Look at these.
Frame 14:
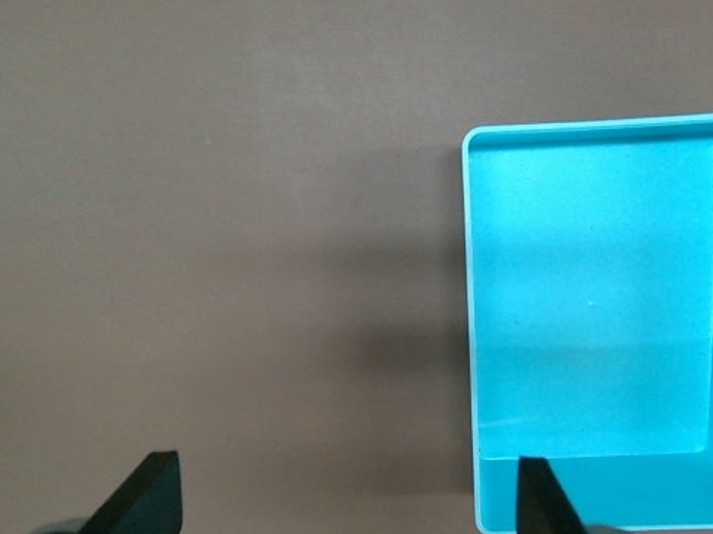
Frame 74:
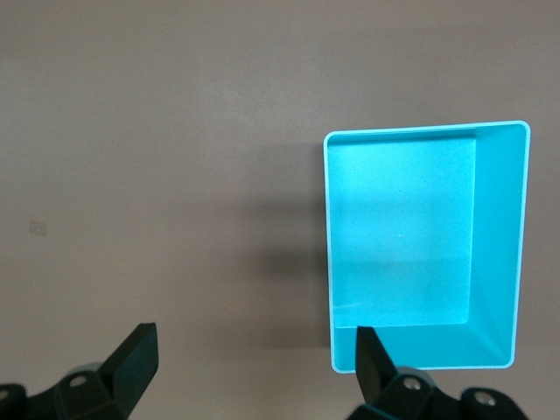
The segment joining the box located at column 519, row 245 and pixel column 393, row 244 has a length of 0.162 meters.
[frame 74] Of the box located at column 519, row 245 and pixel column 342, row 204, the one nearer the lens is the box located at column 519, row 245.
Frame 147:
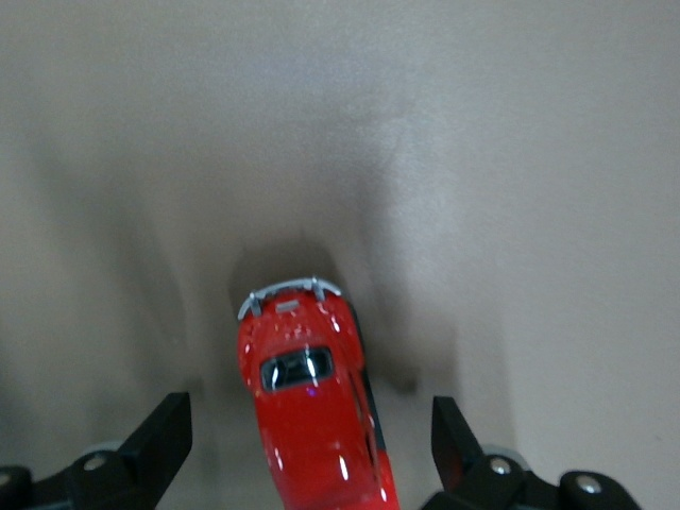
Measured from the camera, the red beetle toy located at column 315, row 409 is 0.129 meters away.
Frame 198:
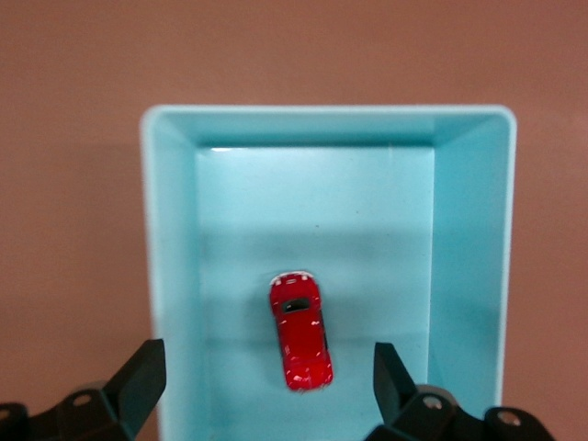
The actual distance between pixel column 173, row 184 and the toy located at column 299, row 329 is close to 0.154 meters.
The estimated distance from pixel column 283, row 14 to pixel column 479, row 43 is 0.184 meters.
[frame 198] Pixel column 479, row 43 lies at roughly 0.329 meters from the camera.
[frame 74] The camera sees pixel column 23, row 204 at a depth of 0.537 meters.
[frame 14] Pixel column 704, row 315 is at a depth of 0.500 meters.
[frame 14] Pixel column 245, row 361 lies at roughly 0.551 meters from the camera.
